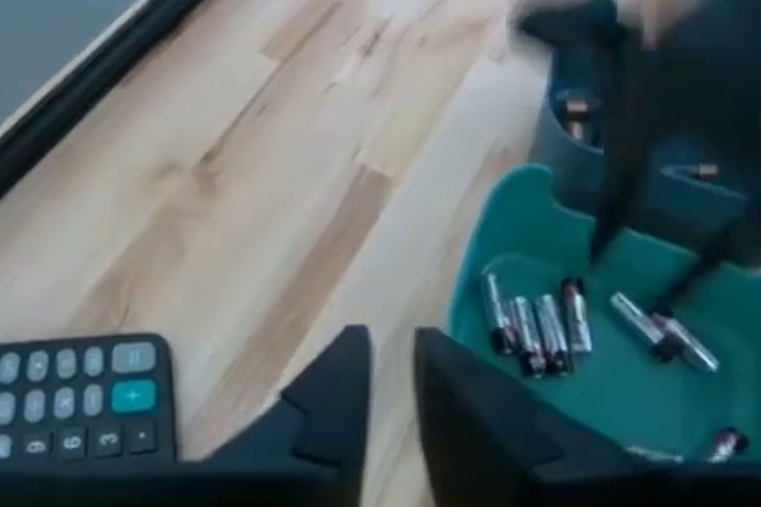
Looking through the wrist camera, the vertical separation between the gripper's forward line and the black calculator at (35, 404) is 116 mm down.
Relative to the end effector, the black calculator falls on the left.
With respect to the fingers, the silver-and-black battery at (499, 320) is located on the right.
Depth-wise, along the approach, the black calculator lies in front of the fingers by 152 mm.
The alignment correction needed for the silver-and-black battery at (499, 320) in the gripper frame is 83 mm right and 95 mm down.
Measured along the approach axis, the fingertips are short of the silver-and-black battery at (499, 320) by 210 mm.
